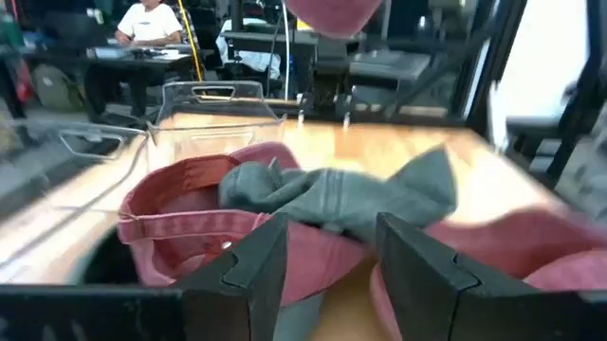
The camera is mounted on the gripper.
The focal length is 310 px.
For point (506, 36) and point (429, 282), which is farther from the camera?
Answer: point (506, 36)
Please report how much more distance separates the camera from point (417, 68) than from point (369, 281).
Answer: 84.7cm
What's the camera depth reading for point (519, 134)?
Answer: 74.0cm
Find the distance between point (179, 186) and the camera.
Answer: 28.5cm
